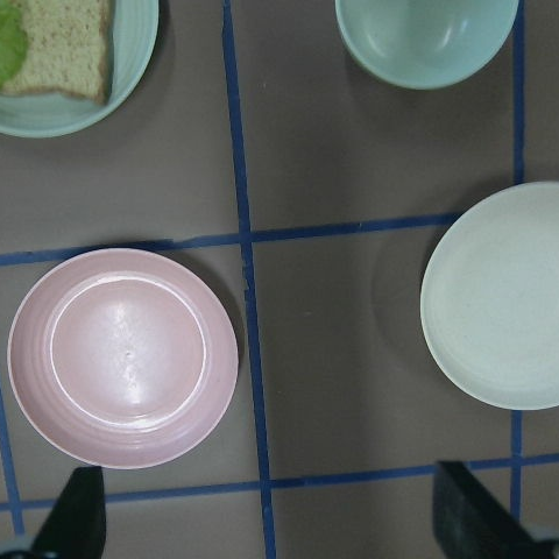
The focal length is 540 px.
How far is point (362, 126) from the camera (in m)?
0.47
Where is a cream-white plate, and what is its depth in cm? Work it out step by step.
Pixel: (508, 276)
Endpoints: (506, 189), (506, 408)
Apparent size = 408 − 189 = 219 px
True size ≈ 19.7 cm
Depth = focal length × true size ÷ apparent size = 540 × 19.7 ÷ 219 = 48.6 cm
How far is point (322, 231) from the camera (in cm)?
48.2
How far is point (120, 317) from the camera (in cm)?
49.5
